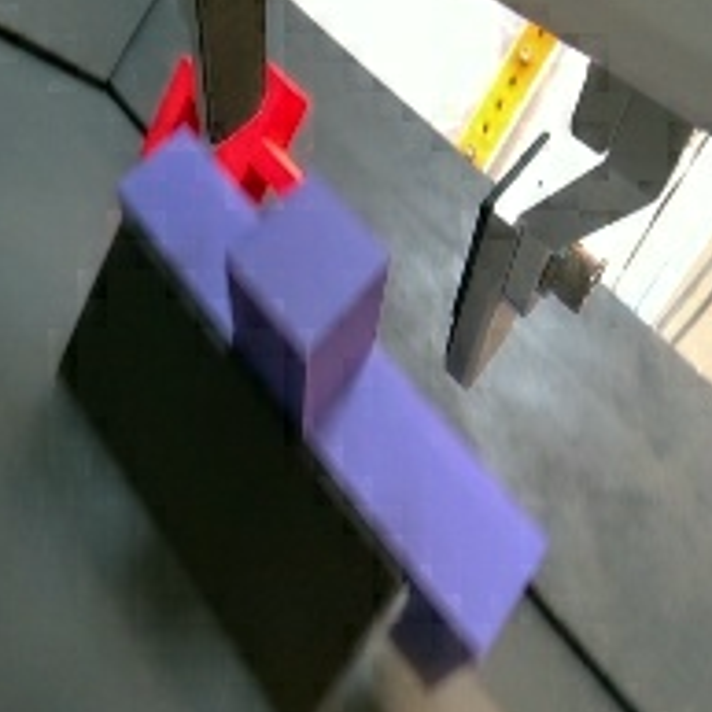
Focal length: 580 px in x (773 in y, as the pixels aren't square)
Operator: More than 1300 mm between the camera and pixel (175, 35)? Yes or no?
Robot: no
Operator: Compare pixel (86, 182) with pixel (359, 584): which one is closer to the camera?
Robot: Pixel (359, 584) is closer.
Operator: In terms of distance to the camera, which is greater: pixel (285, 536) or pixel (57, 160)?
Robot: Pixel (57, 160), by depth.
Operator: For this image, determine the depth of pixel (219, 119). Use millimeters.
Robot: 153 mm from the camera.
Operator: What distance separates pixel (285, 536) from pixel (219, 119)? Use millimeters.
Robot: That's roughly 88 mm.
